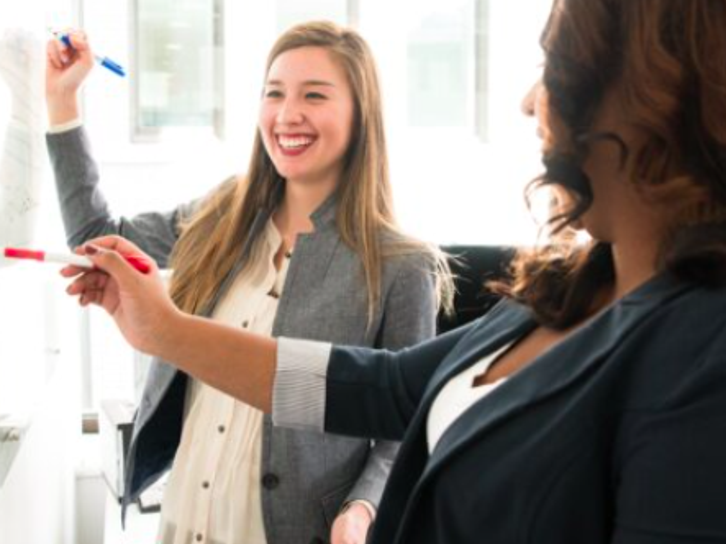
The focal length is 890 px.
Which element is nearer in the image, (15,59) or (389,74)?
(15,59)

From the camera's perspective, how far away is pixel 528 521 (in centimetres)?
65

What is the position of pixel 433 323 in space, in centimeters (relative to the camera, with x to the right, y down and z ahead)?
(12, 9, 147)

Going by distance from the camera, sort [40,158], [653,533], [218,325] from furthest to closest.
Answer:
1. [40,158]
2. [218,325]
3. [653,533]

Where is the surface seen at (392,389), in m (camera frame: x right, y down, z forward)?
(0.03, 0.14, 1.04)

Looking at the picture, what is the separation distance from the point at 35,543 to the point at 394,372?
3.01ft

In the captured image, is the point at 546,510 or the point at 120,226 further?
the point at 120,226

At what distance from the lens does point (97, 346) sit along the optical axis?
106 inches

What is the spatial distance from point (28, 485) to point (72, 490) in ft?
3.17

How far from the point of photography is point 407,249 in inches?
57.3

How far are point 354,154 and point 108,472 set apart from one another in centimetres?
120

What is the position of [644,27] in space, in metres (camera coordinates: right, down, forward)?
(0.20, -0.18, 0.65)

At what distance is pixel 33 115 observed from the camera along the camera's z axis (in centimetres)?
143

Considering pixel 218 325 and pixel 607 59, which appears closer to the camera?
pixel 607 59

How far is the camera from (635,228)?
2.42 ft

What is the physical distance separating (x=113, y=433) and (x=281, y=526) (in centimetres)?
101

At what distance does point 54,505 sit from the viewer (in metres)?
1.93

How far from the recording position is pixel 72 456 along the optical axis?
2.38 m

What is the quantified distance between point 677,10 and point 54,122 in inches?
47.3

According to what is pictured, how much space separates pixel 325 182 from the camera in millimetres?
1543

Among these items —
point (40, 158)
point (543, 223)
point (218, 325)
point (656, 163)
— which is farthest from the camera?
point (40, 158)

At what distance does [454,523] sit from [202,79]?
2.22 m

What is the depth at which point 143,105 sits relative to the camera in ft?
8.80
